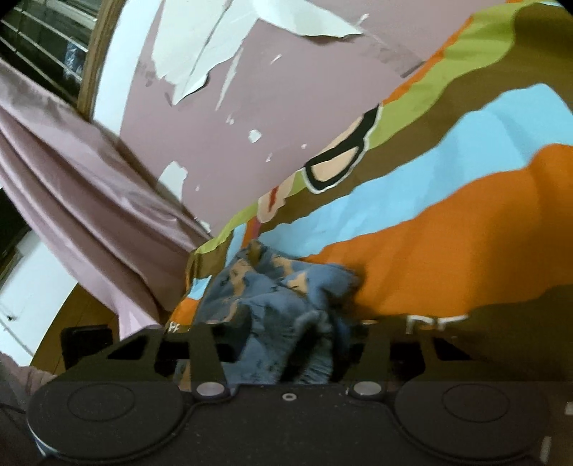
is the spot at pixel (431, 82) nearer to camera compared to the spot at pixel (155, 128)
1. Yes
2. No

1. Yes

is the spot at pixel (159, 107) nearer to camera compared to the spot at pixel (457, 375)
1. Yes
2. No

2. No

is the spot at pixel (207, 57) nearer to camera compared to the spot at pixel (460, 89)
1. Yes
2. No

2. No

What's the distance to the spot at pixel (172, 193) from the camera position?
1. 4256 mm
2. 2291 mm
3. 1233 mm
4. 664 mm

4. 664 mm

